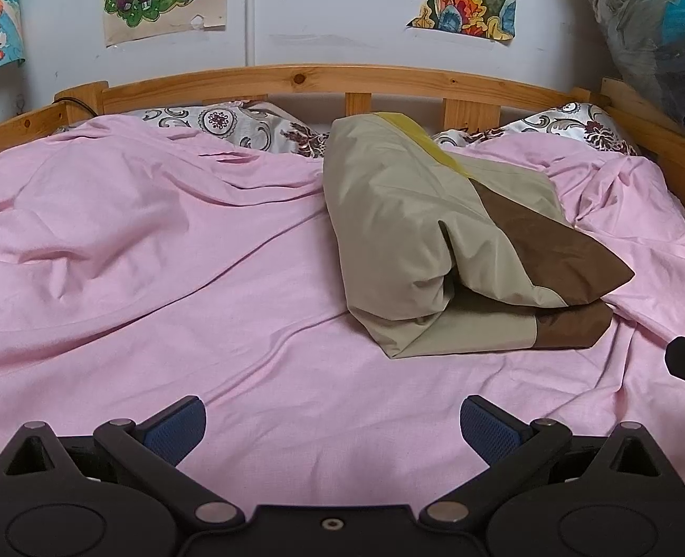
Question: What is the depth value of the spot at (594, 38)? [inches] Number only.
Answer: 25.9

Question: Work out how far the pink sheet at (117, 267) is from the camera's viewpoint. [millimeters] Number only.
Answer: 334

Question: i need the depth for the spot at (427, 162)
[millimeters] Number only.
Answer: 414

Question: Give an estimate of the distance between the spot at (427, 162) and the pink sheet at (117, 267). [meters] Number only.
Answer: 0.335

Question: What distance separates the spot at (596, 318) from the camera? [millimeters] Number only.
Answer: 303

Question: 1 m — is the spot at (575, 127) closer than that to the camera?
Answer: Yep.

